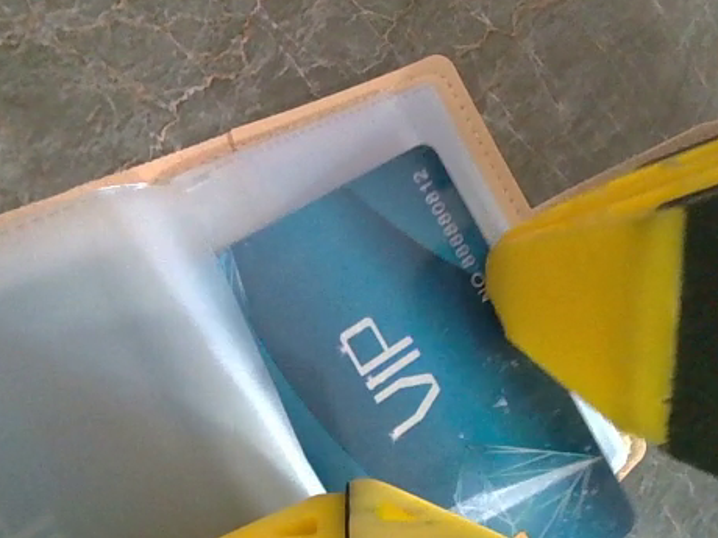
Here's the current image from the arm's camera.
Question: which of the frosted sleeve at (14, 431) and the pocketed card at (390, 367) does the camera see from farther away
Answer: pocketed card

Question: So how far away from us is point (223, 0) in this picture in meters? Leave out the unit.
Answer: 0.122

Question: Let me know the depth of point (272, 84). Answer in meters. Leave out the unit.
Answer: 0.123

